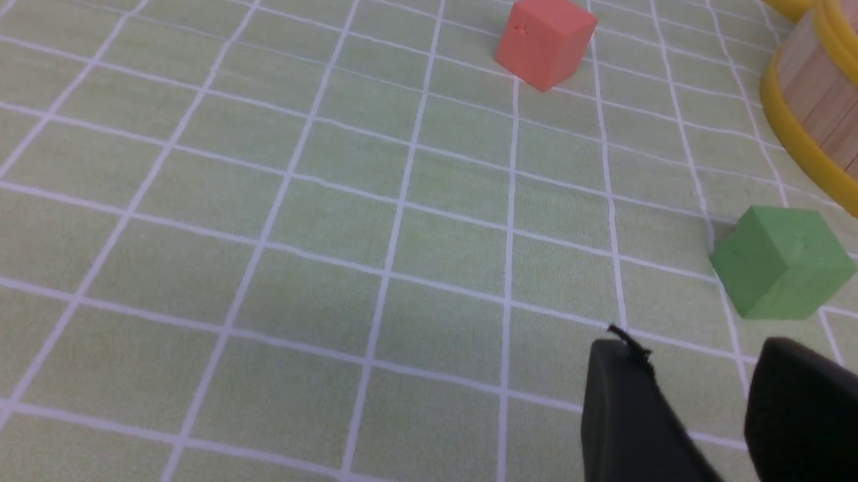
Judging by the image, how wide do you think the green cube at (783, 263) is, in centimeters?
About 5.0 cm, judging by the image.
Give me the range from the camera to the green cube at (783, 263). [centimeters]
It's roughly 26.8 cm from the lens.
